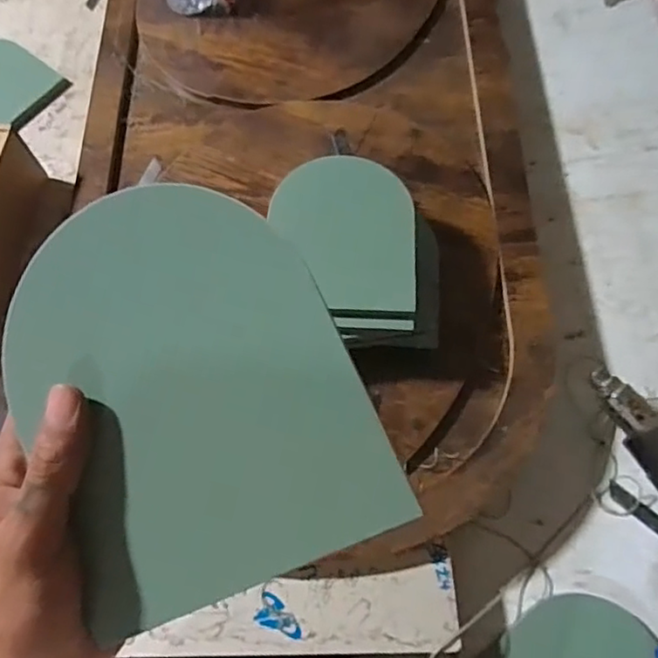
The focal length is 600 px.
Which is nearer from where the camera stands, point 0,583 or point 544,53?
point 0,583

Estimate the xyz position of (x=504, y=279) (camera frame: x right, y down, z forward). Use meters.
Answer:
(0.192, -0.056, 0.677)

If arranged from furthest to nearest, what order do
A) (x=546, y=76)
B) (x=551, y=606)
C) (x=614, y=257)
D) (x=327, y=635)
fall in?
1. (x=546, y=76)
2. (x=614, y=257)
3. (x=551, y=606)
4. (x=327, y=635)

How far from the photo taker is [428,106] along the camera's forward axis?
768mm

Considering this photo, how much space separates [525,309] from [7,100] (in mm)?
751

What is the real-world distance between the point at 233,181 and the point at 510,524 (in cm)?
50.3

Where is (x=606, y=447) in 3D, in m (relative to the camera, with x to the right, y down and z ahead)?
(0.299, 0.126, 0.685)

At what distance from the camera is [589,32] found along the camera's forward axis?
2.855ft

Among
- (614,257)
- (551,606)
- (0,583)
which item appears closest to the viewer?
(0,583)

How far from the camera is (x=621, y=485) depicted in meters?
0.677

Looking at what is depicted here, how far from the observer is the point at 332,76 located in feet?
2.545

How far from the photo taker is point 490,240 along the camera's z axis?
0.687 metres

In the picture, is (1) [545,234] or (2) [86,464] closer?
(2) [86,464]

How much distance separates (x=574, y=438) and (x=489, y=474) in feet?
0.464

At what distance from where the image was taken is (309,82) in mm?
775

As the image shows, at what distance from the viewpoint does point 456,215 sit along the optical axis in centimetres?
69.6

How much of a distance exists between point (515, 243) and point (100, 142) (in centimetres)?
53.4

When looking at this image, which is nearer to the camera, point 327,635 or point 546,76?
point 327,635

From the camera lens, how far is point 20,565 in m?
0.230

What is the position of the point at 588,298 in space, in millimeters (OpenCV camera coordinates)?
(308, -38, 744)

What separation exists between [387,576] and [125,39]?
2.506ft

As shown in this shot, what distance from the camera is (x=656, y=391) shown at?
2.341 feet

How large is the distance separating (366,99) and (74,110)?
40.6 cm
